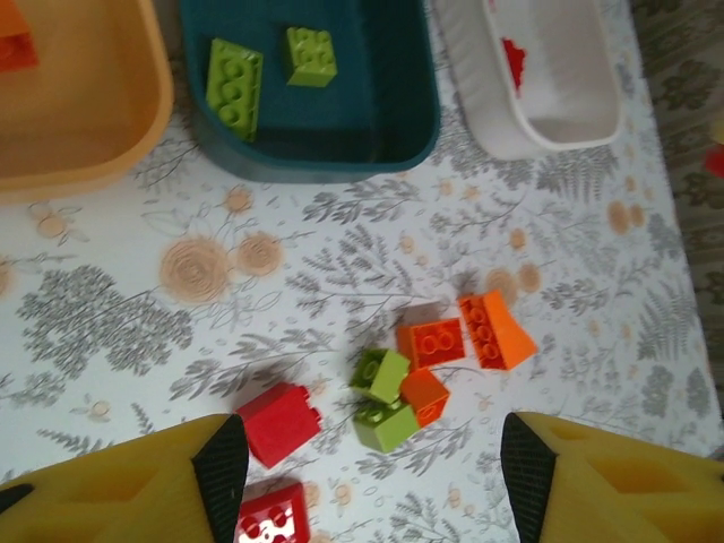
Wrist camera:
(1) If you rotated this photo by 180 degrees, would the lime green lego at (310, 62) be the lower of the two, compared with the orange sloped plastic brick at (503, 345)?
Solution: Yes
(2) Someone faces the lens and wants the lime green lego at (310, 62). Starting from the orange sloped plastic brick at (503, 345), which way should they reach, their right or left?
Solution: Right
(3) In Hebrew reading order, which of the orange sloped plastic brick at (503, 345) or the lime green lego at (310, 62) would be read first?
Solution: The orange sloped plastic brick
